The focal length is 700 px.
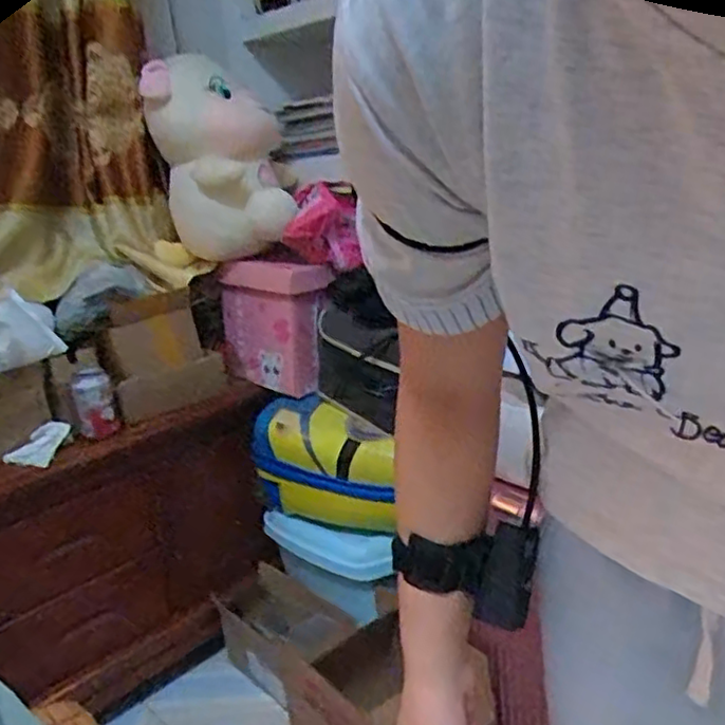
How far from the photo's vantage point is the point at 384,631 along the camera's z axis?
3.933 feet

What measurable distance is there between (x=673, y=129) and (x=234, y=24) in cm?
145.4

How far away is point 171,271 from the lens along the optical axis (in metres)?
1.371

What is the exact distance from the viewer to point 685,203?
0.216 metres

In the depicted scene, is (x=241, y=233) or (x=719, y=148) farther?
(x=241, y=233)

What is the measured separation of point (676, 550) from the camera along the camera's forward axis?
0.389 meters

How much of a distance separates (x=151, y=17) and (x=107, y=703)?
1.349m

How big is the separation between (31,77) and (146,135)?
219 mm

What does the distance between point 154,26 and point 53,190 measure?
40.9cm

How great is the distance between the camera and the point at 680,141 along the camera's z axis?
20.5 centimetres

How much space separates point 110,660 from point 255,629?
0.905ft

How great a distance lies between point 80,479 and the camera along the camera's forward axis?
3.960ft

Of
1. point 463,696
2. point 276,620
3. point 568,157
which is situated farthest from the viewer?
point 276,620

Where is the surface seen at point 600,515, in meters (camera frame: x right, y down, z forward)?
(0.147, 0.094, 0.434)

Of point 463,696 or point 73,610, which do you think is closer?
point 463,696

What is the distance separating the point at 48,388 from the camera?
1.219m

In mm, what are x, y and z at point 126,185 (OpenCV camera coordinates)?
(-448, -336, 1333)

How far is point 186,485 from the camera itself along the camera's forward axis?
4.587ft

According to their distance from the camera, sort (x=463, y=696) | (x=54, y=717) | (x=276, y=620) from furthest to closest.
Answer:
(x=276, y=620) → (x=54, y=717) → (x=463, y=696)

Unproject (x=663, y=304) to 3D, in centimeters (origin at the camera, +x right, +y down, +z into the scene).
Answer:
(10.6, -2.0, 24.7)

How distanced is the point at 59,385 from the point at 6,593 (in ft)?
1.185

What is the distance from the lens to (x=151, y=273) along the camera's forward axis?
52.91 inches

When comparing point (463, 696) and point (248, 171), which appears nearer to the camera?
point (463, 696)
